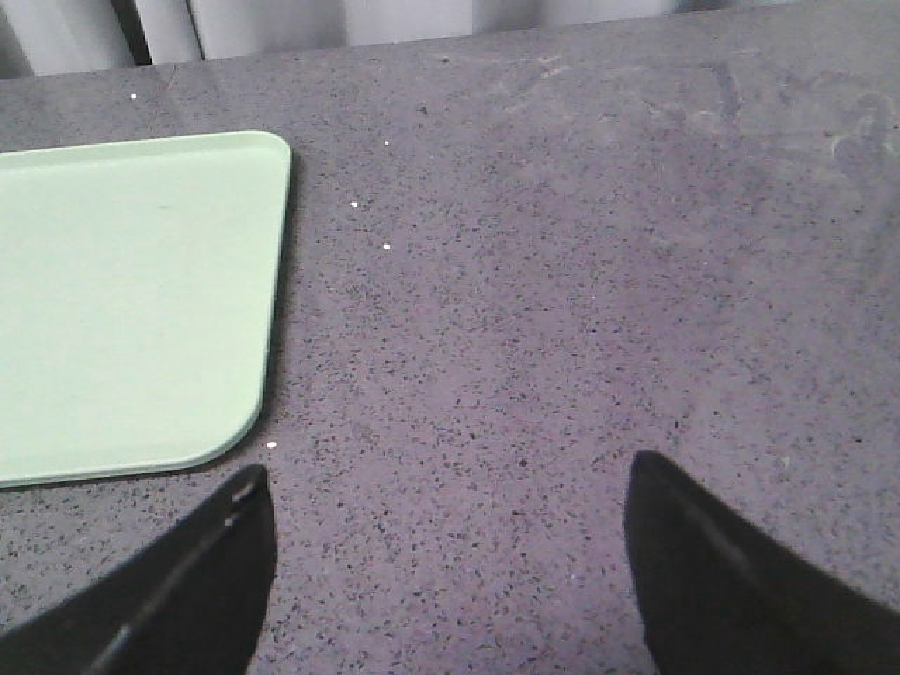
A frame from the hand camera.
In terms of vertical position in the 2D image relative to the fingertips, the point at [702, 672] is further down.
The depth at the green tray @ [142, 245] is 42.4 cm.
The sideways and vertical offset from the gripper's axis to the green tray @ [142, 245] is 19.0 cm left and 3.5 cm down.
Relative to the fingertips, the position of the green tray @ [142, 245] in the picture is higher.
